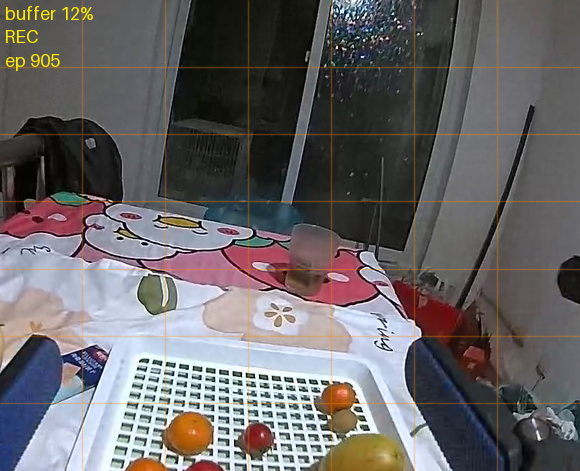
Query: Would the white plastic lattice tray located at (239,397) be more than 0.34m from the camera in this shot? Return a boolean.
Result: True
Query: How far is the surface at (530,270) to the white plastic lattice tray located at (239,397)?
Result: 1.90m
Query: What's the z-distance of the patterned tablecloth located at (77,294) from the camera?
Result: 0.53m
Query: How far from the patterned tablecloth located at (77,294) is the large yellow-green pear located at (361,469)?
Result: 0.44m
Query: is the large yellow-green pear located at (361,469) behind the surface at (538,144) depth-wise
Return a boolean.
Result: False
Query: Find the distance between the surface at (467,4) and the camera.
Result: 1.87m
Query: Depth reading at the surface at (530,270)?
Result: 1.84m
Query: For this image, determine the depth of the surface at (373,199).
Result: 2.26m
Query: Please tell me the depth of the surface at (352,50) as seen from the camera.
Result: 2.01m
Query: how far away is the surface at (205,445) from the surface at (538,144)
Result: 2.20m
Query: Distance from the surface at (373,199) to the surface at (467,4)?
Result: 1.24m
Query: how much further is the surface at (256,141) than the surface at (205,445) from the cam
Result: 1.88m
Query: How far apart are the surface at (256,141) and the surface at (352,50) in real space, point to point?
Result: 0.72m
